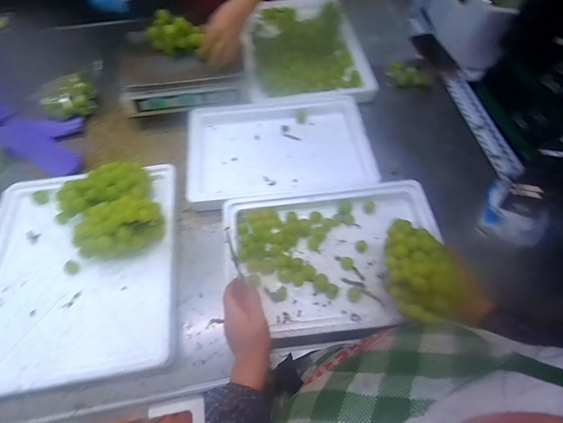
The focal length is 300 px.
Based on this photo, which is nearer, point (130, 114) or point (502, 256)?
point (502, 256)

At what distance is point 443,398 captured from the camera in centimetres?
23.8

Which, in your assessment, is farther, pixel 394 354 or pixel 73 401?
pixel 73 401

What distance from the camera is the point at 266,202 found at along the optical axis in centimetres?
66.8

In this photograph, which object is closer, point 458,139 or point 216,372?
point 216,372

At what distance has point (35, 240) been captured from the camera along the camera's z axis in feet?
2.092

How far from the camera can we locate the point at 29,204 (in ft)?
2.178

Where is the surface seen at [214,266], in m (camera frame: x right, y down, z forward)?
(-0.141, 0.114, 0.623)

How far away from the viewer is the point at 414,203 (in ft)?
2.110

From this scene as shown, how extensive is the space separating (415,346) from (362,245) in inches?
12.73

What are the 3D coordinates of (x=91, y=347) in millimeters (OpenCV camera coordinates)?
(-337, 240, 526)

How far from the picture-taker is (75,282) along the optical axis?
0.594m

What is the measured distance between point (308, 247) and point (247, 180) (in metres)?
0.228

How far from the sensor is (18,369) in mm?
506

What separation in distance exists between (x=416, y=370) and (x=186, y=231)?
52.5 centimetres

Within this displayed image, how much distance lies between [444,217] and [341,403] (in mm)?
546

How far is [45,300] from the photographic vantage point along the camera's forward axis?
22.76 inches

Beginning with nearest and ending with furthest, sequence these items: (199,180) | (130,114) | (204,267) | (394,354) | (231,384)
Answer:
(394,354)
(231,384)
(204,267)
(199,180)
(130,114)

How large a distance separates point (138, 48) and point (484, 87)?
3.134 ft

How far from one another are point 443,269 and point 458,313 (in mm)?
67

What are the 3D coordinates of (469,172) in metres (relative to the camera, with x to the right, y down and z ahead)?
(0.450, -0.093, 0.707)

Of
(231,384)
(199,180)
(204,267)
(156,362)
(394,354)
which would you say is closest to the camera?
(394,354)

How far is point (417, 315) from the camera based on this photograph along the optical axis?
1.522 feet
